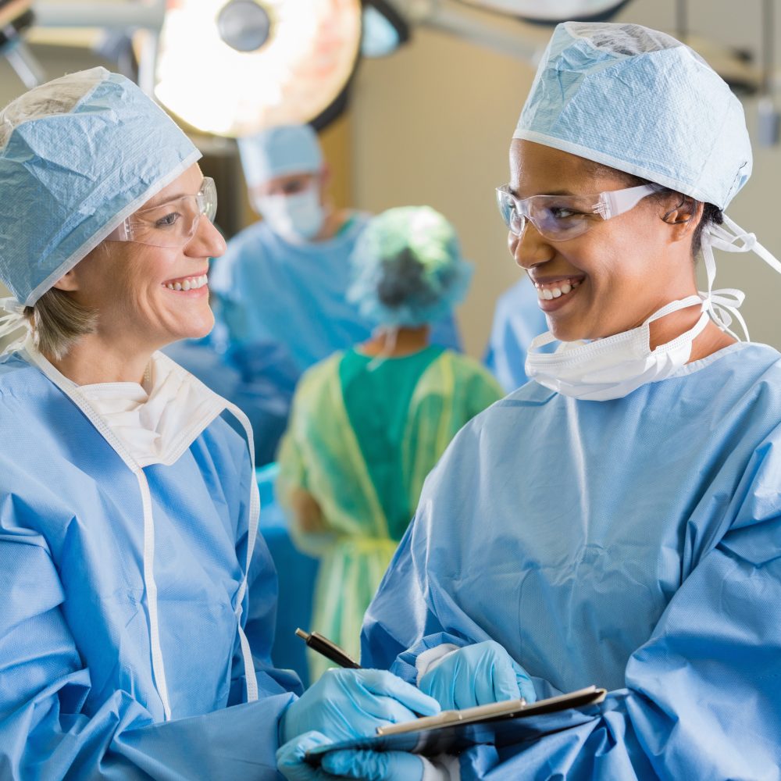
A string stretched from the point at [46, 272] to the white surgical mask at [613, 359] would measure two feet.
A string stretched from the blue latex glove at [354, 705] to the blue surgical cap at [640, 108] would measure two feet.
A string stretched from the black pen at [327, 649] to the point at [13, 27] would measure four feet.
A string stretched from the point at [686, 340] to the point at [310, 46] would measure three feet.
